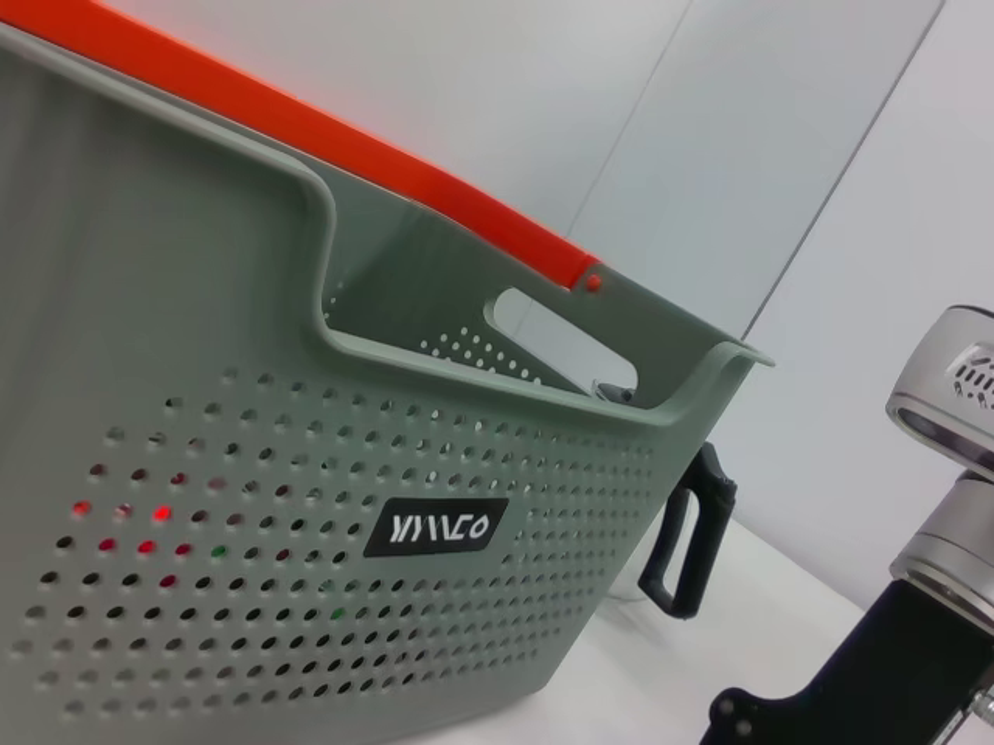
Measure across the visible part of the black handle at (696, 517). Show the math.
Physical size ≈ 9.9 cm
Endpoints: (663, 610), (718, 459)
Size in the image = √((718 − 663)² + (610 − 459)²) = 161 px
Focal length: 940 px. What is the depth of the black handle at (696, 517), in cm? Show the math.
Depth = focal length × physical size ÷ size in the image = 940 × 9.9 ÷ 161 = 57.8 cm
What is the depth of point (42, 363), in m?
0.20
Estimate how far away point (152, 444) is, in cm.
22.7
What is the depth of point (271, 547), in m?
0.27
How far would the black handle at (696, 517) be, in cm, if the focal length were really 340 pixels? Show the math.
Depth = focal length × physical size ÷ size in the image = 340 × 9.9 ÷ 161 = 20.9 cm
